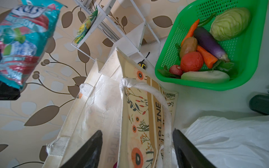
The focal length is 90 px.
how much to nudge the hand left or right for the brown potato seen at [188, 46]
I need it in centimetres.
Something like 20.3 centimetres right.
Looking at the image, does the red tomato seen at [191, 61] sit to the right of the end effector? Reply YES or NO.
YES
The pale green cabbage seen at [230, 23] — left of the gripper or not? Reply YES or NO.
NO
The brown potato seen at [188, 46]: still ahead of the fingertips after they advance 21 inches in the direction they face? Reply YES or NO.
NO
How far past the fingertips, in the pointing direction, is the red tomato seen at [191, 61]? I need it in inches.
About 10.2 inches, forward only.
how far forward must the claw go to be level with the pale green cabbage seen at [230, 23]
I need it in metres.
0.262 metres from the fingertips.
